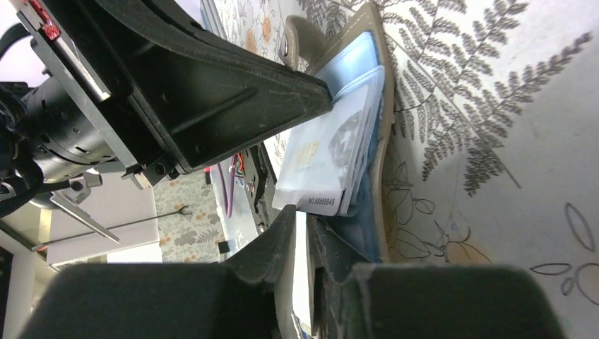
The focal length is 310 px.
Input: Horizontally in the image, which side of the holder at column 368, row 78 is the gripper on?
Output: Left
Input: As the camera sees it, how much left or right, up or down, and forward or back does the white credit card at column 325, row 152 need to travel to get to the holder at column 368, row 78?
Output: Right: 0.02 metres, then up: 0.03 metres, then back: 0.02 metres
